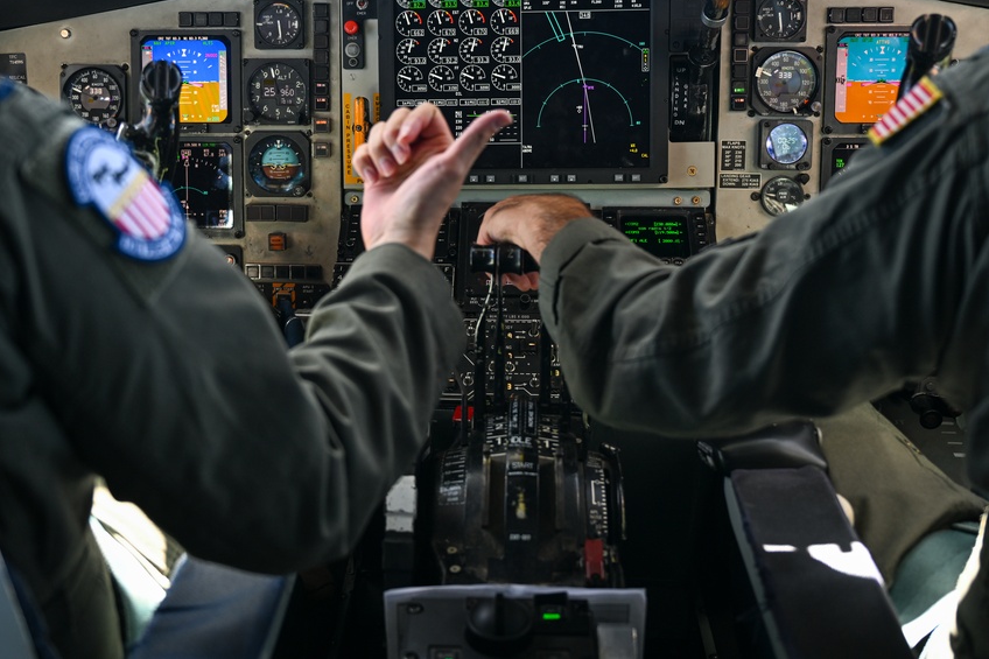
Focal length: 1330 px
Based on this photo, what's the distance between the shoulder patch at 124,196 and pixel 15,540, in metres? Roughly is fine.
It's about 0.22 metres.

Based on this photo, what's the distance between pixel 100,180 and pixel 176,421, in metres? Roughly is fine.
It's about 0.15 metres.

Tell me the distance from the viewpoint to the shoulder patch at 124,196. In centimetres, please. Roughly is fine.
Depth: 81 centimetres.

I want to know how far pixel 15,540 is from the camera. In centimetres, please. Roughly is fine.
Depth: 81 centimetres.

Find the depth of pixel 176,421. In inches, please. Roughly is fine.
Roughly 32 inches.

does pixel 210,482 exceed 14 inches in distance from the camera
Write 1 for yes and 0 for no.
1

